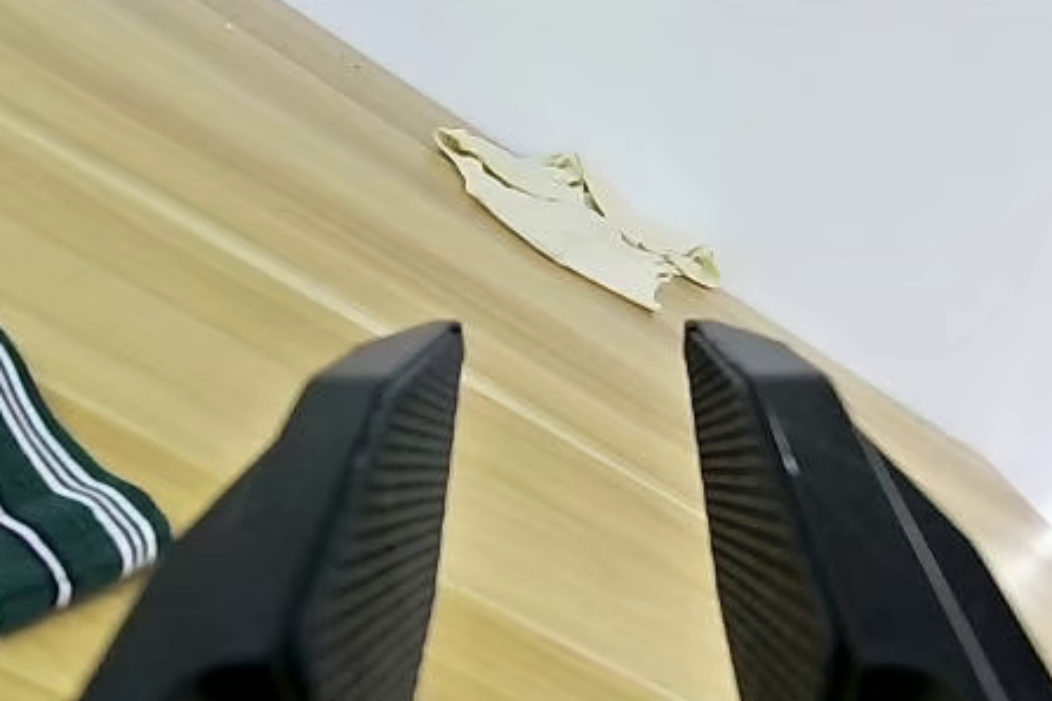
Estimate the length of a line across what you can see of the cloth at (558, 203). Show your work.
Actual size ≈ 21.7 cm
Opposite edges: (455, 130), (666, 279)
Size in pixels = √((666 - 455)² + (279 - 130)²) = 258 px
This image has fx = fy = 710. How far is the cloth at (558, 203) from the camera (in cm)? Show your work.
Distance from the camera = focal length · actual size / size in pixels = 710 · 21.7 / 258 = 59.7 cm
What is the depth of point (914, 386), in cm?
70.8
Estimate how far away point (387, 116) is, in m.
0.545
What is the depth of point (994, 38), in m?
0.569
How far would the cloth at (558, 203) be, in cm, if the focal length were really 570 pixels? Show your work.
Distance from the camera = focal length · actual size / size in pixels = 570 · 21.7 / 258 = 47.9 cm
